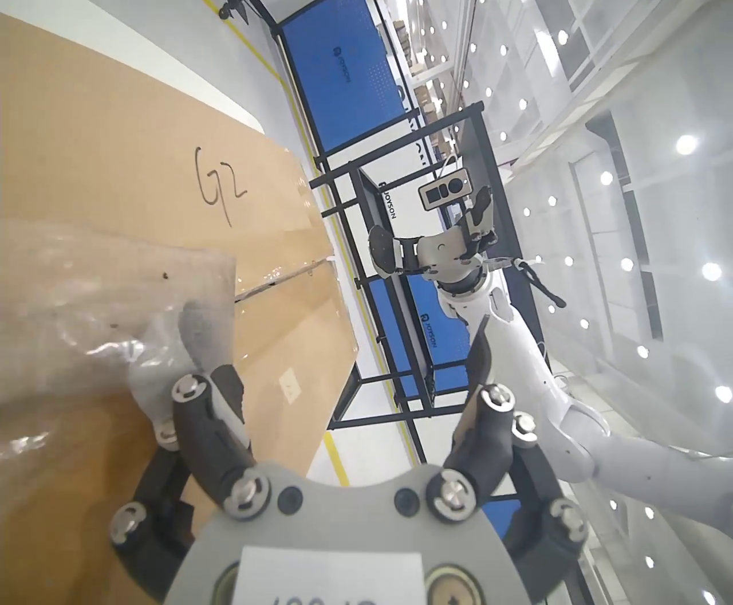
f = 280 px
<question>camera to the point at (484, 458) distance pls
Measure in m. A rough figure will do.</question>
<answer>It's 0.06 m away.</answer>
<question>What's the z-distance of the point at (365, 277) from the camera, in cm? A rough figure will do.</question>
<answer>Roughly 302 cm from the viewpoint.</answer>
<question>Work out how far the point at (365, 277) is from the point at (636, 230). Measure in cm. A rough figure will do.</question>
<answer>402 cm</answer>
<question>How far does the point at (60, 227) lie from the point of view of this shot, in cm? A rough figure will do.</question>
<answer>I'd say 8 cm.</answer>
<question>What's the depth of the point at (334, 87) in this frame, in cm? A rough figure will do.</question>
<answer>Its depth is about 266 cm.</answer>
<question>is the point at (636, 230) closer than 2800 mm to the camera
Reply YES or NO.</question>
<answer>NO</answer>
